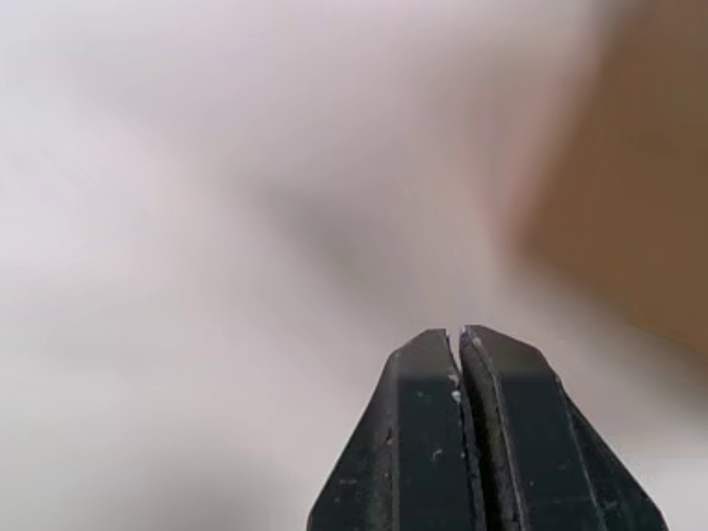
Work out how far the spot at (391,455) is from the camera's viewpoint.
Answer:
6.6 centimetres
Work out how far the spot at (563,470) is from the camera's viewpoint.
Answer:
6.3 centimetres
Work out how far the spot at (524,277) is from the camera's viewpoint.
Answer:
14.4 centimetres
Work out how far the spot at (402,502) is from the camera's viewpoint.
Answer:
6.1 centimetres
